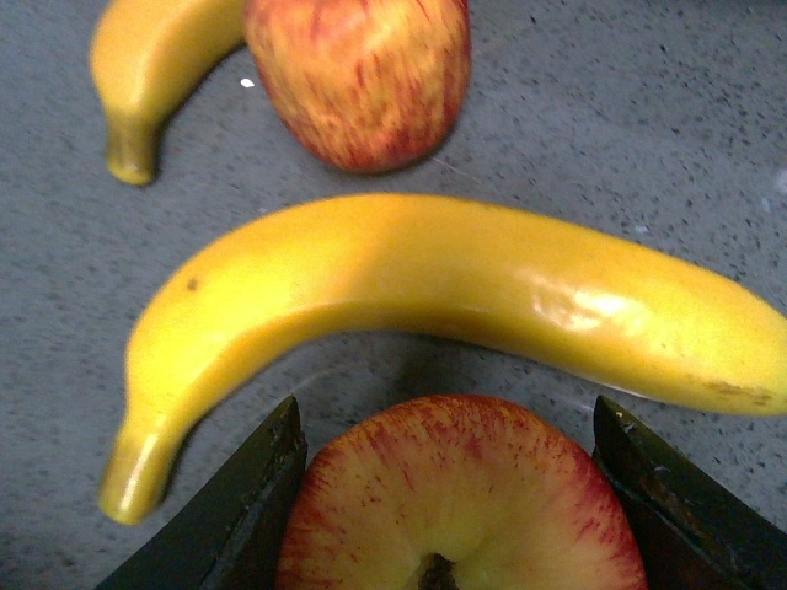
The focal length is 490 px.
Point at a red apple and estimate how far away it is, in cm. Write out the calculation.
Pixel: (462, 518)
Edges: (300, 492), (612, 492)
Apparent size = 612 - 300 = 312 px
Physical size ≈ 5.1 cm
Distance from the camera = focal length · physical size / apparent size = 490 · 5.1 / 312 = 8.0 cm
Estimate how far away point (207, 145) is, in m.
0.199
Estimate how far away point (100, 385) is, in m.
0.168
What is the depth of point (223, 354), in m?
0.136
